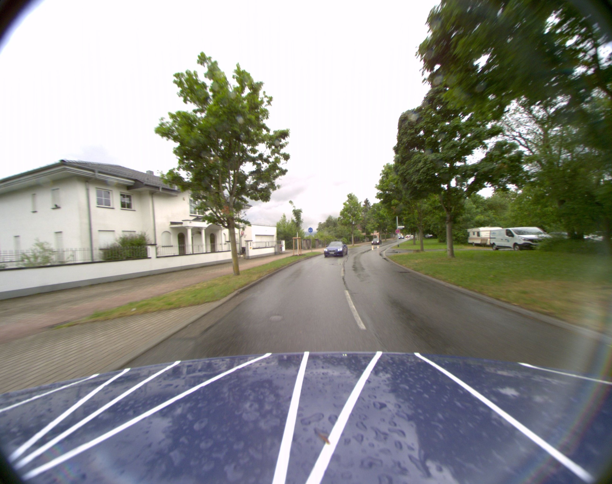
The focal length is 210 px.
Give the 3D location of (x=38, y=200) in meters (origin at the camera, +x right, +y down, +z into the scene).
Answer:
(-18.86, -3.08, 15.11)

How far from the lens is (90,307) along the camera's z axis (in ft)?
22.5

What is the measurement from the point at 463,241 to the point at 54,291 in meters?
39.4

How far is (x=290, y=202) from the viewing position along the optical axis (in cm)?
2086

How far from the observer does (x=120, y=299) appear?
25.5 ft

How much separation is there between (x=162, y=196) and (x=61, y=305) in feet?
40.9

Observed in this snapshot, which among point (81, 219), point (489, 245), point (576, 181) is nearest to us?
point (576, 181)

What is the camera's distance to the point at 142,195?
16.9m

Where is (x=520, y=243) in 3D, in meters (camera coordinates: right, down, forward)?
(15.85, -0.06, 15.94)

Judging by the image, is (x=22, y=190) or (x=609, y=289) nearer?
(x=609, y=289)

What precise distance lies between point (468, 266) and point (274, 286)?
880 centimetres

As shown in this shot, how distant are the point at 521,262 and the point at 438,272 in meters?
4.36

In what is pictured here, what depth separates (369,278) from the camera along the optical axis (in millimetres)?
9246

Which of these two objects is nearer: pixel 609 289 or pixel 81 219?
pixel 609 289

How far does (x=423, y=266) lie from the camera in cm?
1122

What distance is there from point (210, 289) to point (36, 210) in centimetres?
1799

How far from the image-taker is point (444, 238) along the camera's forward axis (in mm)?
40087

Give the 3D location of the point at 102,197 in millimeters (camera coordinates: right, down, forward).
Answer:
(-17056, -3862, 17922)

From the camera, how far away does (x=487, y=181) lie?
10.4 metres

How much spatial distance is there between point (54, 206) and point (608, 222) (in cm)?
3187

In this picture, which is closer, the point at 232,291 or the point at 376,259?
the point at 232,291

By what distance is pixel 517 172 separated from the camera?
10586mm

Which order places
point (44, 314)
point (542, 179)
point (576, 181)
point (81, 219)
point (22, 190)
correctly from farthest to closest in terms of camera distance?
point (22, 190) → point (81, 219) → point (576, 181) → point (542, 179) → point (44, 314)
